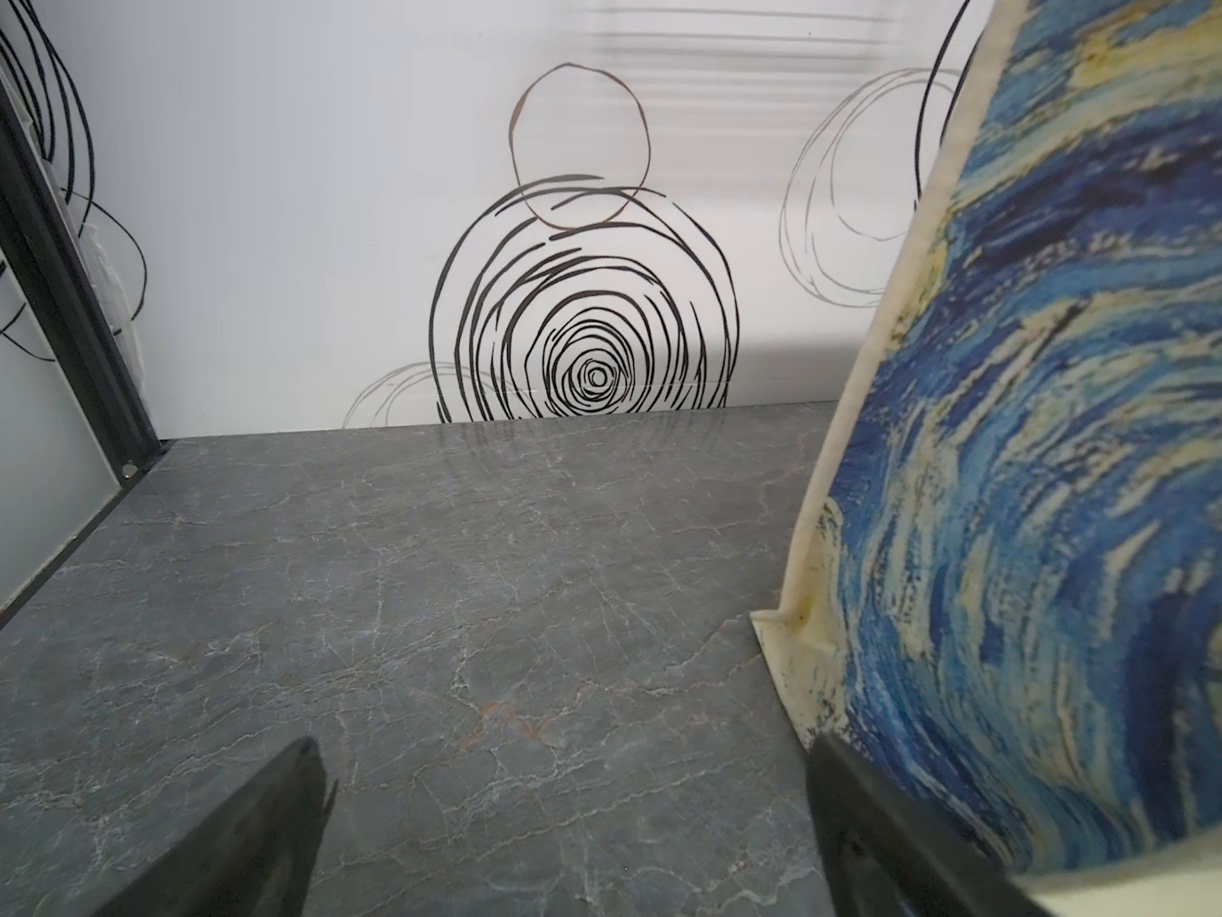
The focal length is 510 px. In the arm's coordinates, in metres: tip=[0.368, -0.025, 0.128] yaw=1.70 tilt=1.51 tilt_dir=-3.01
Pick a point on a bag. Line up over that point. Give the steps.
Bag: pixel (1107, 477)
Spot straight below the gripper: below the picture
Gap right in the picture ≈ 0.123 m
Gap up in the picture ≈ 0.043 m
Picture right, in the arm's axes = (cos(yaw), sin(yaw)) = (cos(1.70), sin(1.70)) = (-0.129, 0.992)
Picture up, in the arm's axes = (-sin(yaw), cos(yaw)) = (-0.992, -0.129)
Move = gap right × picture right + gap up × picture up = 0.123 × (-0.129, 0.992) + 0.043 × (-0.992, -0.129) = (-0.059, 0.116) m
Target = tip + move = (0.368, -0.025) + (-0.059, 0.116) = (0.309, 0.091) m
Distance to move = √((-0.059)² + 0.116²) = 0.130 m
Lined up to begin with (within 0.02 m)? 0.130 ≥ 0.02, so no
